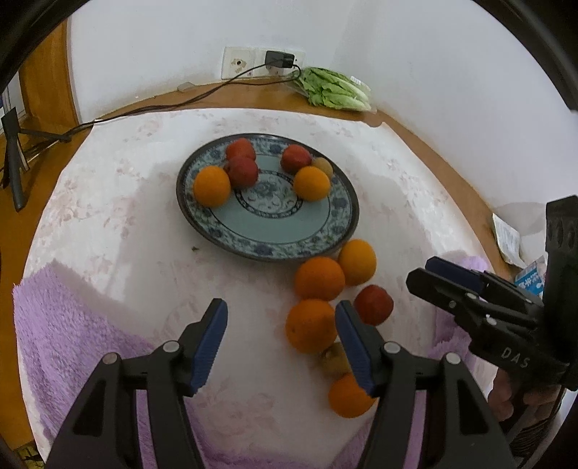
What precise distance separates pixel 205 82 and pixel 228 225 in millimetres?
433

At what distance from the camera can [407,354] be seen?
0.209ft

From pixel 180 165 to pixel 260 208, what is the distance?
0.107 metres

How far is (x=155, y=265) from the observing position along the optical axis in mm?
151

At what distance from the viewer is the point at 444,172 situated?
41.8 cm

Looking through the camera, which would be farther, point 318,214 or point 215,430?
point 318,214

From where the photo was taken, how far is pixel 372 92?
533 mm

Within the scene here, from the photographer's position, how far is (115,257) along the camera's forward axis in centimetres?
14.4

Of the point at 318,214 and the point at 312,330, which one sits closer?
the point at 312,330

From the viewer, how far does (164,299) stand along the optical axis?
5.49 inches

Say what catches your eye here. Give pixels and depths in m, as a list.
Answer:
- orange (211,186): 0.165 m
- small yellow-green fruit (322,165): 0.219 m
- brownish kiwi-like fruit (334,357): 0.127 m
- white tablecloth (108,224): 0.157 m
- blue-patterned plate (267,249): 0.172 m
- red fruit (373,304): 0.144 m

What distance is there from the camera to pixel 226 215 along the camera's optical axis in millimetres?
184

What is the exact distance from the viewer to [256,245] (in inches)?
6.80

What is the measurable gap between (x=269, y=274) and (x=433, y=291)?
0.397ft

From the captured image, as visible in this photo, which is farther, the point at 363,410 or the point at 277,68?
the point at 277,68

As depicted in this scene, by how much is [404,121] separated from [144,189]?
0.698 meters

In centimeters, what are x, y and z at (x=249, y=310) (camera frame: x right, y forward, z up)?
(-2.1, 15.1, -4.5)

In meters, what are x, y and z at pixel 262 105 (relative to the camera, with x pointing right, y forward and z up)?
(-0.032, 0.355, 0.266)
